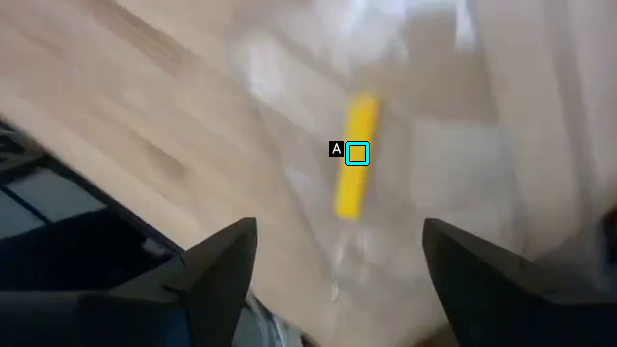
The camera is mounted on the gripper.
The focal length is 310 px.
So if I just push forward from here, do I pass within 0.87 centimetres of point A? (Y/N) N
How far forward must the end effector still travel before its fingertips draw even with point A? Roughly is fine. 10 centimetres
